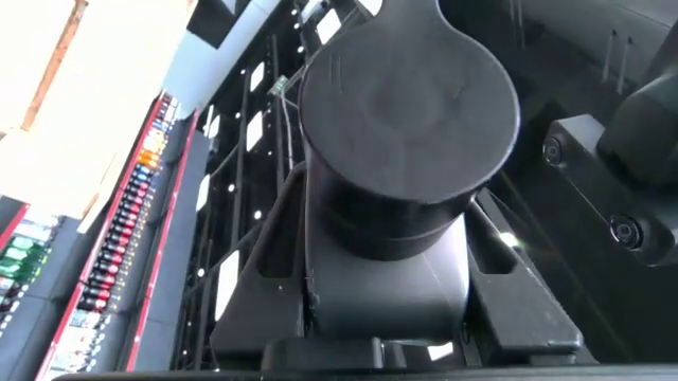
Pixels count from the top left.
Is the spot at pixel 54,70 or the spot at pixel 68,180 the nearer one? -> the spot at pixel 54,70
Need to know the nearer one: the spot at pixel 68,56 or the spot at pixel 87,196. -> the spot at pixel 68,56
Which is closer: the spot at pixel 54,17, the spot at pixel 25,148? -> the spot at pixel 54,17
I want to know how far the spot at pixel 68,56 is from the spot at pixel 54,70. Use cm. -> around 4.0 cm
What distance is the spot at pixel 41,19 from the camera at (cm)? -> around 56.8 cm
